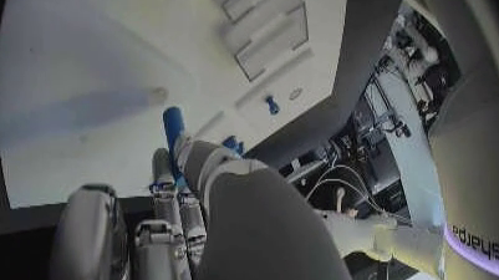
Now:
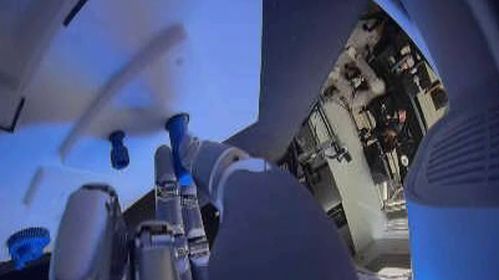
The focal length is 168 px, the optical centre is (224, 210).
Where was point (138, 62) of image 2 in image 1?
[290, 64]
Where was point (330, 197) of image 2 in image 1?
[390, 173]
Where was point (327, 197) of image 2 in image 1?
[388, 173]
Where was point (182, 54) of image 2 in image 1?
[307, 61]
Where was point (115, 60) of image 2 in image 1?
[282, 62]
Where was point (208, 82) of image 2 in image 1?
[312, 73]
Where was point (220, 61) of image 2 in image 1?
[319, 63]
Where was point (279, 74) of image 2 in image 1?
[345, 65]
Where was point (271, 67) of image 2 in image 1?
[341, 62]
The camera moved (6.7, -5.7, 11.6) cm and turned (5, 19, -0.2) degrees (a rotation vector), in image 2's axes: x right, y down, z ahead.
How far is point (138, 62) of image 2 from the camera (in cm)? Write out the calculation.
Same point in image 1: (290, 64)
Lens distortion: too large to triangulate
Depth: about 7.0 cm
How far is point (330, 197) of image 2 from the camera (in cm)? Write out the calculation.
Same point in image 1: (390, 173)
Lens distortion: too large to triangulate
Depth: about 141.6 cm
